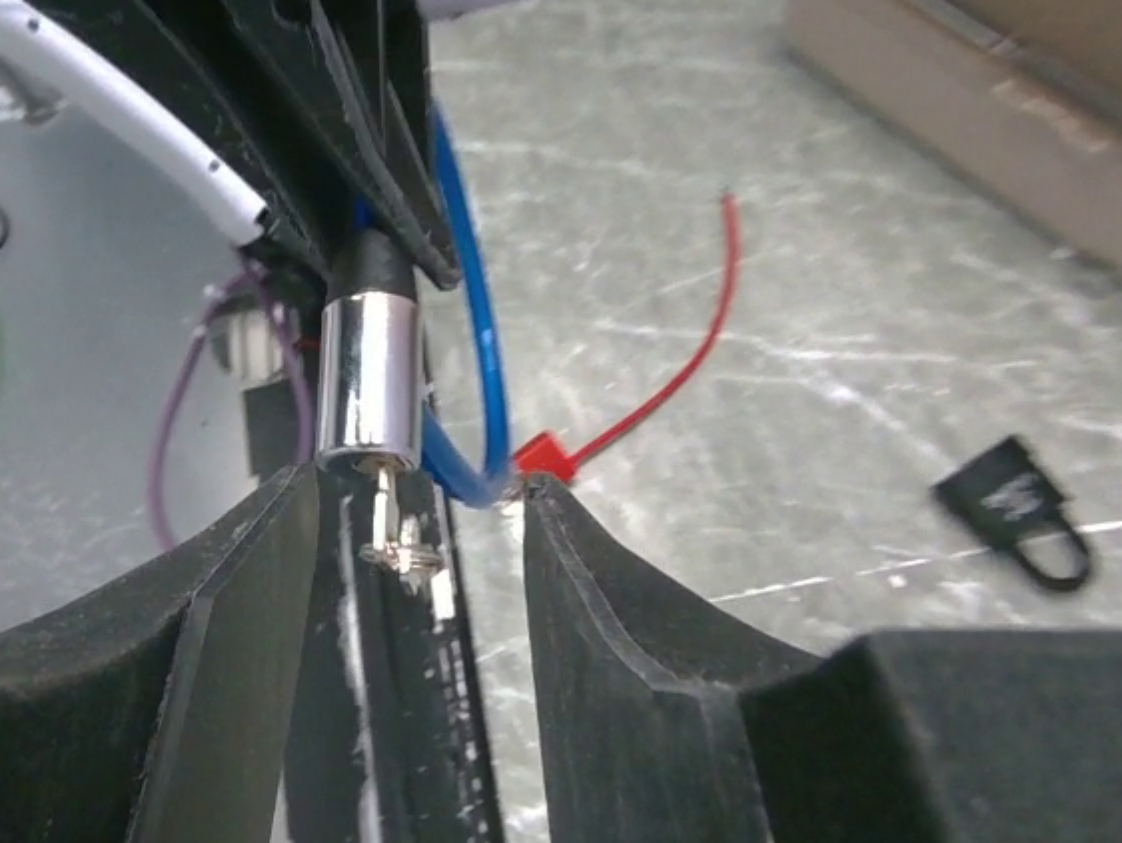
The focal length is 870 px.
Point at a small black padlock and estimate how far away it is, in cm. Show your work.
Location: (1001, 494)
Edges: (972, 461), (1075, 591)
Size in pixels = √((1075 − 972)² + (591 − 461)²) = 166 px
Physical size ≈ 9.0 cm
Distance = focal length × physical size / size in pixels = 870 × 9.0 / 166 = 47.2 cm
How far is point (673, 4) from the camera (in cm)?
70.4
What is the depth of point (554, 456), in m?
0.551
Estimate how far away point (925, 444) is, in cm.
54.0
